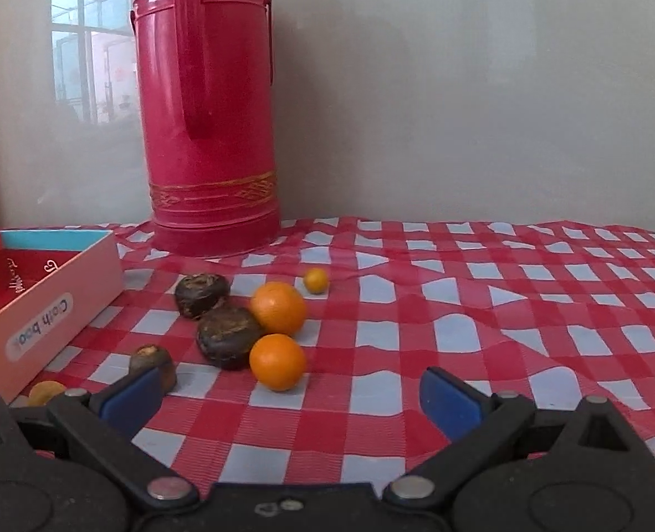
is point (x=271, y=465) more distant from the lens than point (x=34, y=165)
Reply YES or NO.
NO.
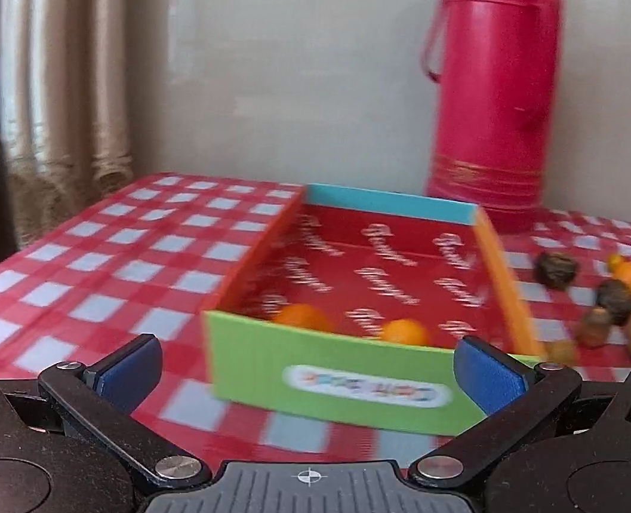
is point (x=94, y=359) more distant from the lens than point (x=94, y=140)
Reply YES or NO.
NO.
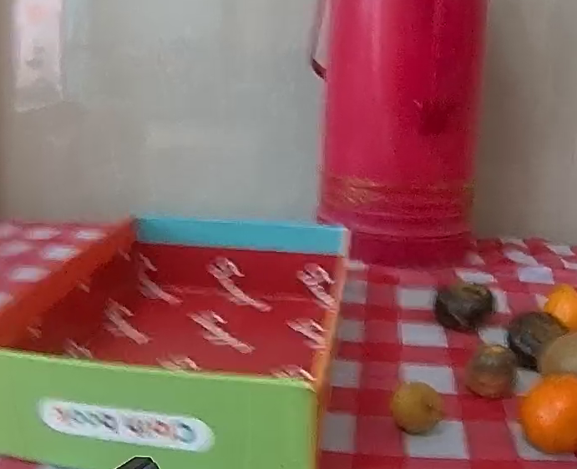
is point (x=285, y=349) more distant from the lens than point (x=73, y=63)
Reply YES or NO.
NO.
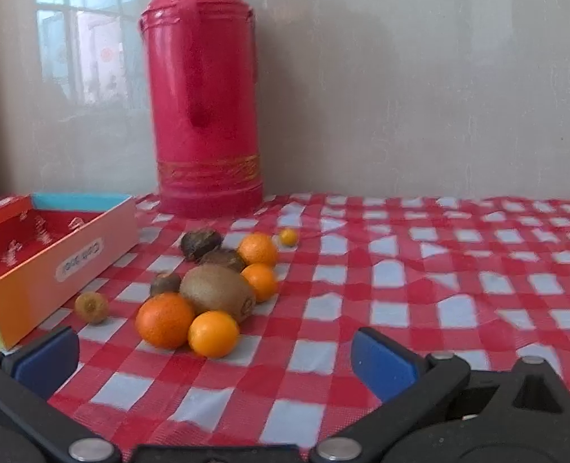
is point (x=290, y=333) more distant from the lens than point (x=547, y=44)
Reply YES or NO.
NO.
